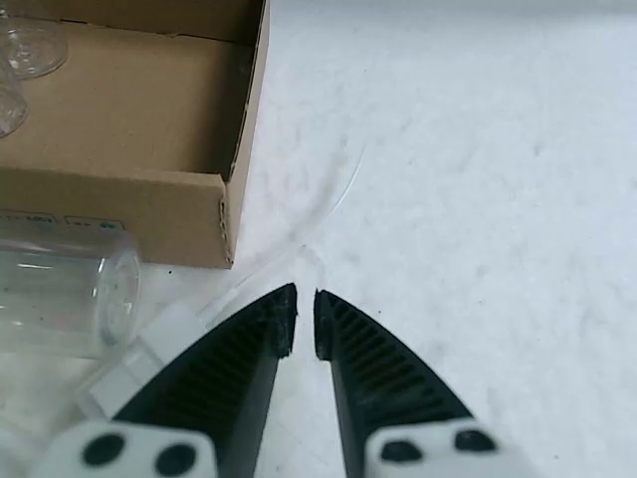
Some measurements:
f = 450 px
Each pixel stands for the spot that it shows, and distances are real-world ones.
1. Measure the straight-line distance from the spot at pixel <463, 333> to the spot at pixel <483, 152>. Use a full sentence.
The actual distance between the spot at pixel <463, 333> and the spot at pixel <483, 152> is close to 106 mm.
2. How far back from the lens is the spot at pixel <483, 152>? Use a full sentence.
The spot at pixel <483, 152> is at a depth of 239 mm.
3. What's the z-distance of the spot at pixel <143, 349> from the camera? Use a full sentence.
From the lens, the spot at pixel <143, 349> is about 153 mm away.
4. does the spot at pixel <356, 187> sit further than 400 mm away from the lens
No.
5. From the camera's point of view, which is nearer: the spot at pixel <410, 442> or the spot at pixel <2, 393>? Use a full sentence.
Of the spot at pixel <2, 393> and the spot at pixel <410, 442>, the one nearer the lens is the spot at pixel <410, 442>.
